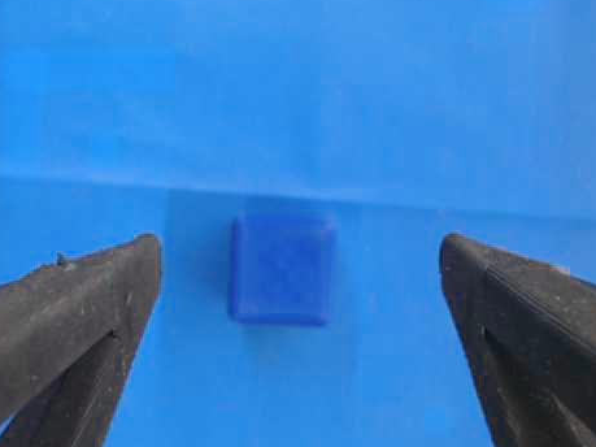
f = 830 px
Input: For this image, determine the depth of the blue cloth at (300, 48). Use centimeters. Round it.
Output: 34
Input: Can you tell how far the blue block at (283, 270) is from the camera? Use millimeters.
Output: 303
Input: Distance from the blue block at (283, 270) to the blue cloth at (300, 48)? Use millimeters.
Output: 96
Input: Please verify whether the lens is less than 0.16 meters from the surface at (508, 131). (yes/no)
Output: No
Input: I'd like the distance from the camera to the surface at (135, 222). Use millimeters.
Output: 338
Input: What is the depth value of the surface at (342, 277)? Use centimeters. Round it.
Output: 34
